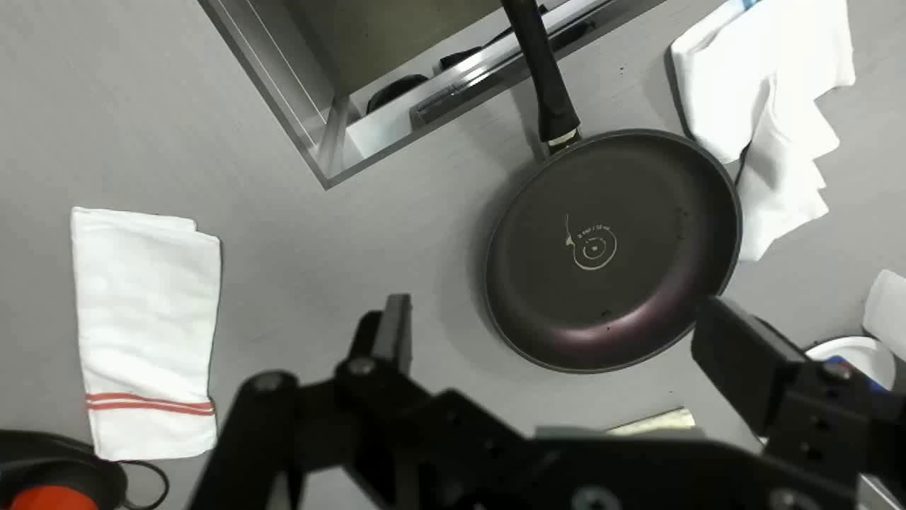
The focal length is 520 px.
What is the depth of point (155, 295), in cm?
61.5
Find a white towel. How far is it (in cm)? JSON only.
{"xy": [146, 261], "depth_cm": 59.7}
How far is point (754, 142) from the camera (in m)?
0.613
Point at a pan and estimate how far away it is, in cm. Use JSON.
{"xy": [614, 246], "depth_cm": 65.6}
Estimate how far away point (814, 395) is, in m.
0.107
